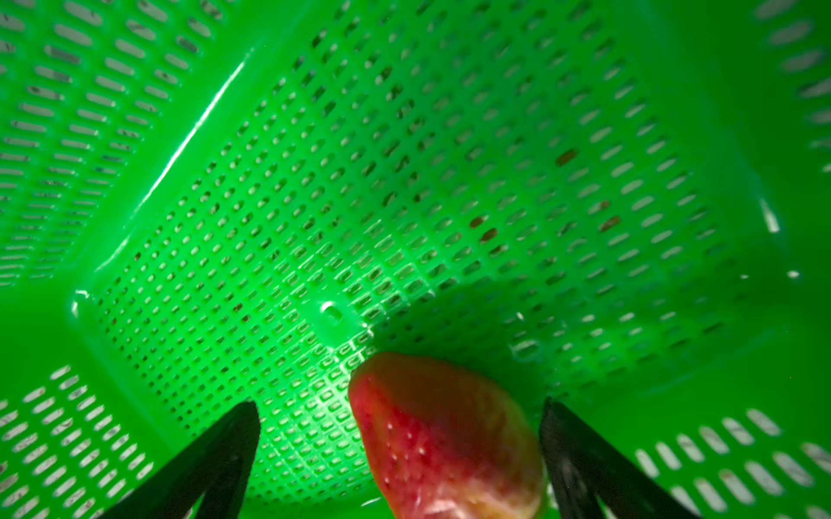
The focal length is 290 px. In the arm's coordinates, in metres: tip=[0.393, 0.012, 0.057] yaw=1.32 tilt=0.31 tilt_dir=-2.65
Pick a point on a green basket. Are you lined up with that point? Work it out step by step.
Green basket: at (180, 134)
Spot straight below the gripper: (408, 374)
Gap right in the image ≈ -0.108 m
Gap up in the image ≈ 0.088 m
Image right, in the arm's axes = (cos(yaw), sin(yaw)) = (cos(1.32), sin(1.32)) = (0.248, 0.969)
Image up, in the arm's axes = (-sin(yaw), cos(yaw)) = (-0.969, 0.248)
Move = gap right · image right + gap up · image up = -0.108 · (0.248, 0.969) + 0.088 · (-0.969, 0.248) = (-0.112, -0.083) m
Target = tip + move = (0.393, 0.012) + (-0.112, -0.083) = (0.281, -0.071) m
Length of the move = √((-0.112)² + (-0.083)²) = 0.139 m
Lined up (within 0.02 m)? 0.139 ≥ 0.02, so no
